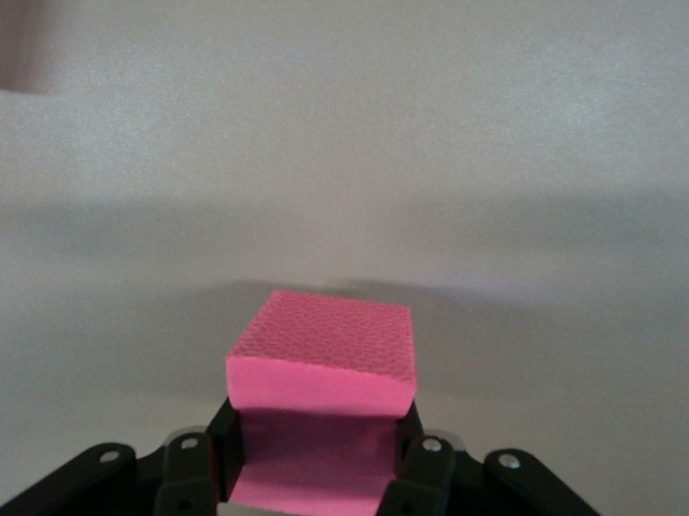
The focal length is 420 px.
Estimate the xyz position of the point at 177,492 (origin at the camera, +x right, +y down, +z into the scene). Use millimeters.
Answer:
(-36, 49, 87)

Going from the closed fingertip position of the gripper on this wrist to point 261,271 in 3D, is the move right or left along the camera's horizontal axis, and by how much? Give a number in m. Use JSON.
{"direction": "left", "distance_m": 0.039}

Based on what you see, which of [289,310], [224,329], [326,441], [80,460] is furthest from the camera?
[224,329]

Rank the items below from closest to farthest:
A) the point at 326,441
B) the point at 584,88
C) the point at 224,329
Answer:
1. the point at 326,441
2. the point at 584,88
3. the point at 224,329

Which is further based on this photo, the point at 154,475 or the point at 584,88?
the point at 584,88

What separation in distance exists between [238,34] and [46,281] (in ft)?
0.582

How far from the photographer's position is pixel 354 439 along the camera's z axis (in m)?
0.135

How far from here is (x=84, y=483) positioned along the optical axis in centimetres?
9.6

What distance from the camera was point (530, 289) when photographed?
23.6 centimetres

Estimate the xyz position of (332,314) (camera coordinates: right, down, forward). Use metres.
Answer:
(-0.006, 0.021, 0.167)

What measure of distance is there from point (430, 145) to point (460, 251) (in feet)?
0.196

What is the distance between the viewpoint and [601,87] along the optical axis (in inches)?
8.31

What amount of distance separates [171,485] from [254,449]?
0.051 meters

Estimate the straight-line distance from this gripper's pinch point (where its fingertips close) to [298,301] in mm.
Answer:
48

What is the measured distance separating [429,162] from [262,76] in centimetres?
9.7

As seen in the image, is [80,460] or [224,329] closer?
[80,460]

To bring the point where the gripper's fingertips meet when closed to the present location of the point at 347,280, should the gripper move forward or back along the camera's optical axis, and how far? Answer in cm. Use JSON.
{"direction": "forward", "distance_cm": 7.3}

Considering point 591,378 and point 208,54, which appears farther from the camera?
point 591,378

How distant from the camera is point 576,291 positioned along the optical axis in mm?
236

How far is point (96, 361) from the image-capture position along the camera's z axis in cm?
25.3

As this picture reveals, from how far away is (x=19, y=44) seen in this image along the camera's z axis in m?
0.213

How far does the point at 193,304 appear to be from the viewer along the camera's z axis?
24.3 centimetres

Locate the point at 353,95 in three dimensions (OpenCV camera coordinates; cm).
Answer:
(0.3, -8.7, 21.5)

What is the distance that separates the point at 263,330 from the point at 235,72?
142 millimetres

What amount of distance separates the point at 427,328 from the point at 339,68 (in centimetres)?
15.0

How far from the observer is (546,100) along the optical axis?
0.213 meters

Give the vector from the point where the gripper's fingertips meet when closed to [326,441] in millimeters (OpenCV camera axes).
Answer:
(3, -3, -28)
